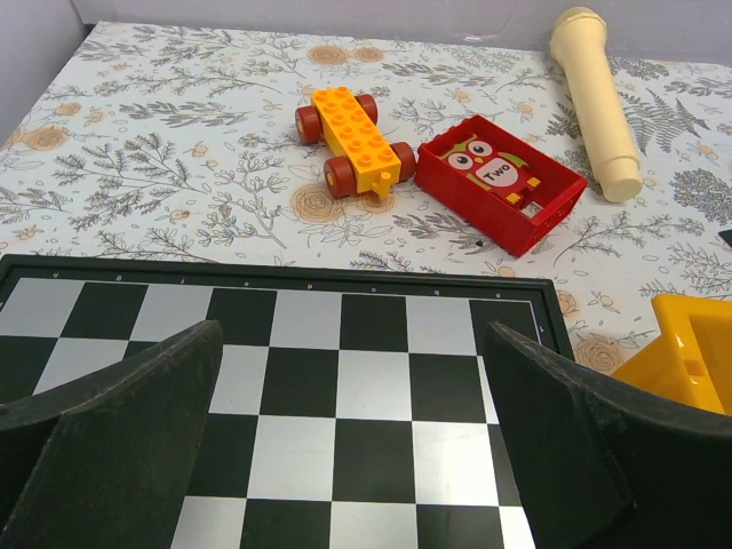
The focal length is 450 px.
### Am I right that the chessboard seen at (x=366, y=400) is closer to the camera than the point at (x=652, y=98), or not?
yes

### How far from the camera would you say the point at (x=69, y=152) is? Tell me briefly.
336 mm.

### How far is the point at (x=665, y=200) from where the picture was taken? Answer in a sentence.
That's 338 mm.

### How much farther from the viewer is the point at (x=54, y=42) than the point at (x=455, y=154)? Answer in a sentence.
The point at (x=54, y=42) is farther by 109 mm.

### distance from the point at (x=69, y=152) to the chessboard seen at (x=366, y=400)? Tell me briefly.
Somewhere around 298 mm.

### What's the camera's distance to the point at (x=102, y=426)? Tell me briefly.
About 79 mm.

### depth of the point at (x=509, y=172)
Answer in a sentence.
I'd say 313 mm.

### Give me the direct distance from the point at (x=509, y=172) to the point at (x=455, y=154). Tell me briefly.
roughly 40 mm

